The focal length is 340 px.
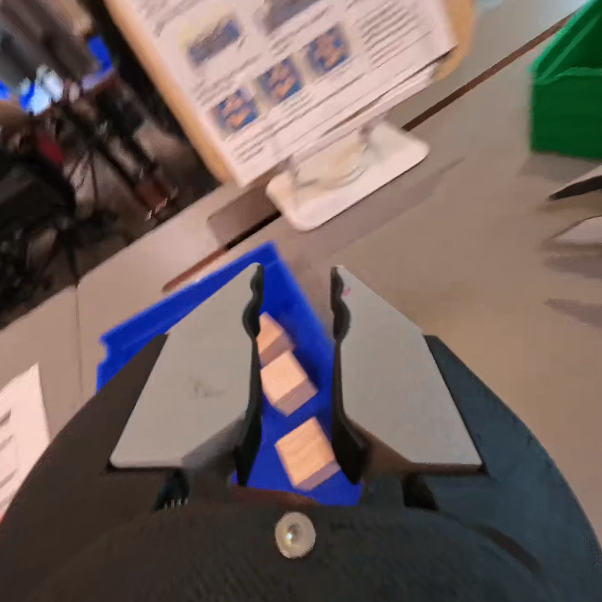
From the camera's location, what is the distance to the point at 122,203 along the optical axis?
2455 mm

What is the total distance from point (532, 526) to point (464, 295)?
0.330m

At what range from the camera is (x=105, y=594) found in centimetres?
4.4

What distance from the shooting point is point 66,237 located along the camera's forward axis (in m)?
2.153

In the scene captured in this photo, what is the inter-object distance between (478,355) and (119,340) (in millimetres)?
365

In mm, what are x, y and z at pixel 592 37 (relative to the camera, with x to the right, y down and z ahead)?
(367, -332, 427)

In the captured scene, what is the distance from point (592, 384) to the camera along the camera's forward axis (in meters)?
0.275

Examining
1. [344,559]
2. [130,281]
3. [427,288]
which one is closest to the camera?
[344,559]

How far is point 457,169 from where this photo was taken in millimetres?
457

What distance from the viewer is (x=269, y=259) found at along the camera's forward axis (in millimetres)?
359

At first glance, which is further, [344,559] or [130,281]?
[130,281]

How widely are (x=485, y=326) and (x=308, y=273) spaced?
21.4cm

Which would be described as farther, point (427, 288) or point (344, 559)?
point (427, 288)

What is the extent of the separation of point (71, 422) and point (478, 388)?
8.9cm

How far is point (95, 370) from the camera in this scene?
481 millimetres

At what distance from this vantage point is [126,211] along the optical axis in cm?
235.8

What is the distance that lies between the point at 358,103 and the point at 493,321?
0.273m

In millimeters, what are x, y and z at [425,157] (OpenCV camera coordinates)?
(180, -209, 490)

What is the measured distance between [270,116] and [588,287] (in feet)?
1.163

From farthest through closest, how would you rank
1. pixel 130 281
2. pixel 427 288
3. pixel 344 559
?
1. pixel 130 281
2. pixel 427 288
3. pixel 344 559

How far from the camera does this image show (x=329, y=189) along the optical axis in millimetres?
521

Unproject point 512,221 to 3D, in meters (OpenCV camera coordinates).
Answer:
(0.239, -0.091, 0.383)
